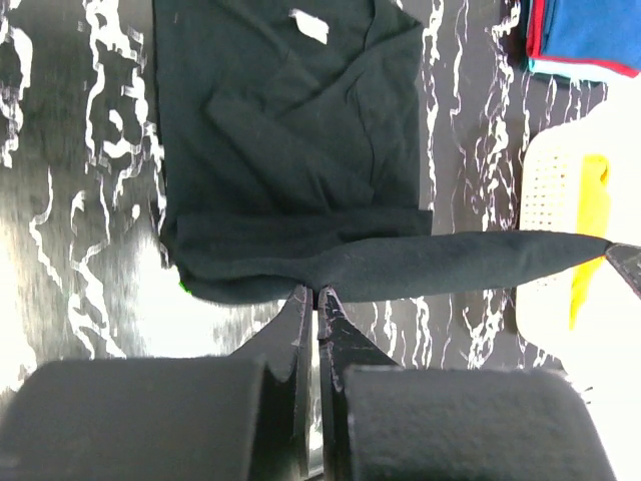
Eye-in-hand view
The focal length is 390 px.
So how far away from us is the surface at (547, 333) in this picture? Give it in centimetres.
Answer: 52.7 cm
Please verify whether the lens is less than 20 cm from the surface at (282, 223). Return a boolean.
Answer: false
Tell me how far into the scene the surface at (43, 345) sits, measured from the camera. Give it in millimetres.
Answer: 281 mm
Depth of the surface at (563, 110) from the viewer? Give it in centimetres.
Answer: 56.4 cm
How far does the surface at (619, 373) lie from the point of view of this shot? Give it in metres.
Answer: 0.694 m
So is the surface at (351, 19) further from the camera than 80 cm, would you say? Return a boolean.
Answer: false
